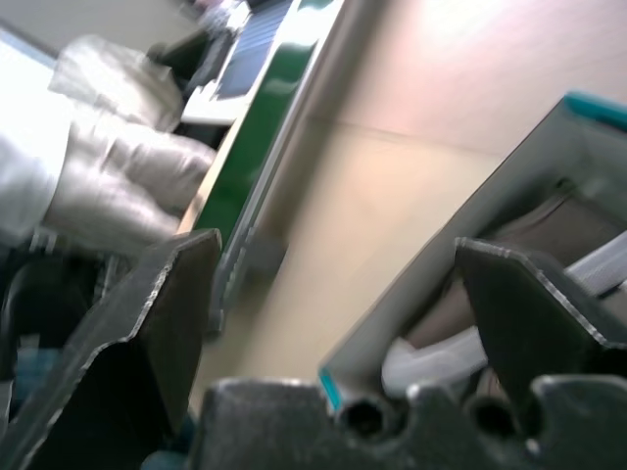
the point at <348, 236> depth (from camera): 38.3 cm
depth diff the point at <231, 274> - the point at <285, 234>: -6.2 cm
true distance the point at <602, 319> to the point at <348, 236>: 32.1 cm
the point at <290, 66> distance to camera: 39.6 cm
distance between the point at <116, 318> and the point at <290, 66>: 38.4 cm
